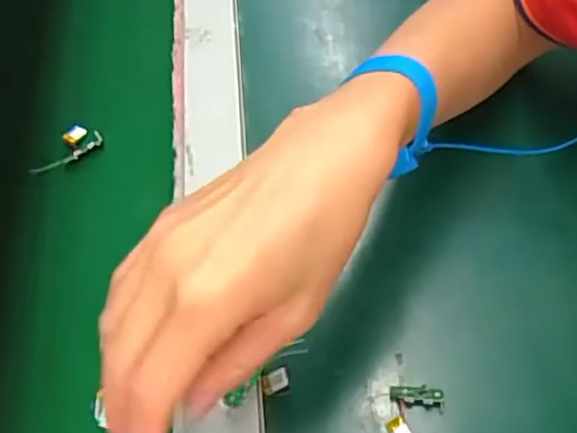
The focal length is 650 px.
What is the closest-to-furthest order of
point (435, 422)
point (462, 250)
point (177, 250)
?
point (177, 250) < point (435, 422) < point (462, 250)

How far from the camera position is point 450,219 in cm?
39.3

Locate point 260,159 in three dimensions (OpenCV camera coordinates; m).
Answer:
(-0.010, -0.023, 0.261)

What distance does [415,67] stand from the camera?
0.989ft

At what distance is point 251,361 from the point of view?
10.37 inches

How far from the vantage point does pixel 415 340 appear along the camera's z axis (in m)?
0.372

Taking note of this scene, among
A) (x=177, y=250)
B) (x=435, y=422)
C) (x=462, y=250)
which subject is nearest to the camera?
(x=177, y=250)

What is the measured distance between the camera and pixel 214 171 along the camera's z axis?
1.439ft

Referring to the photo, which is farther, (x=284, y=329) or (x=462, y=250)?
(x=462, y=250)

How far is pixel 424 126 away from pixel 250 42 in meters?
0.214

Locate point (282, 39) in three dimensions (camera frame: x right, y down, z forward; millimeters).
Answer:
(-3, -133, 479)

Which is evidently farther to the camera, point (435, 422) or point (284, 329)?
point (435, 422)

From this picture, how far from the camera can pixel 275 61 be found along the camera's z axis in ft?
1.583

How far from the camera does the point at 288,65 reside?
48.2 cm

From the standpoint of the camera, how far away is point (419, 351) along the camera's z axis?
369 millimetres

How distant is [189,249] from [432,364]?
0.602 feet

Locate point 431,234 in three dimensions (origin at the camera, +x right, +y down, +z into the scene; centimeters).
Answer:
(8.9, 1.1, 39.4)

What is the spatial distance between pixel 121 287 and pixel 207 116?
0.214m

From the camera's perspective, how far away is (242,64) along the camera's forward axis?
492mm

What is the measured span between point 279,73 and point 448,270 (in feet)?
0.653

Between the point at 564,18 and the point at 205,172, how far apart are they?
244 millimetres

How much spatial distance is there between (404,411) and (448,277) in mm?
82
